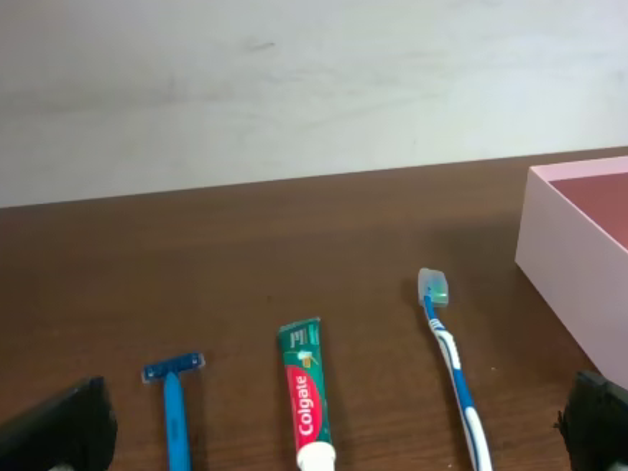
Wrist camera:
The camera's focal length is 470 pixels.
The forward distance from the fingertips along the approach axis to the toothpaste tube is 19 cm.
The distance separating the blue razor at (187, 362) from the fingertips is 27 cm.
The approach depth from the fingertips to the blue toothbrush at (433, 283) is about 25 cm.
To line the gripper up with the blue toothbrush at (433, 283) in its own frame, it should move 7 cm right and 13 cm down.
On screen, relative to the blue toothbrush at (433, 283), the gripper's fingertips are lower.
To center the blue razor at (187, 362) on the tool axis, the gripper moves 11 cm left and 16 cm down.
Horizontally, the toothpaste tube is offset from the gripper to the left.
